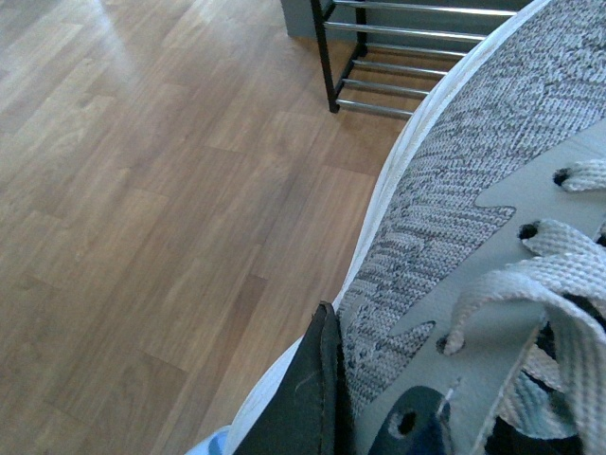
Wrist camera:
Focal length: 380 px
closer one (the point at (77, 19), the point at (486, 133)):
the point at (486, 133)
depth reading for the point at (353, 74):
0.82 metres
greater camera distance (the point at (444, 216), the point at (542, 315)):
the point at (444, 216)
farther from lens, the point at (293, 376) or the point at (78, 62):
the point at (78, 62)
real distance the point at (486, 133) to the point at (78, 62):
1.28 metres
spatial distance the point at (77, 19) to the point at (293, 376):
1.50 metres
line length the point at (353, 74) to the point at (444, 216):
0.81 metres
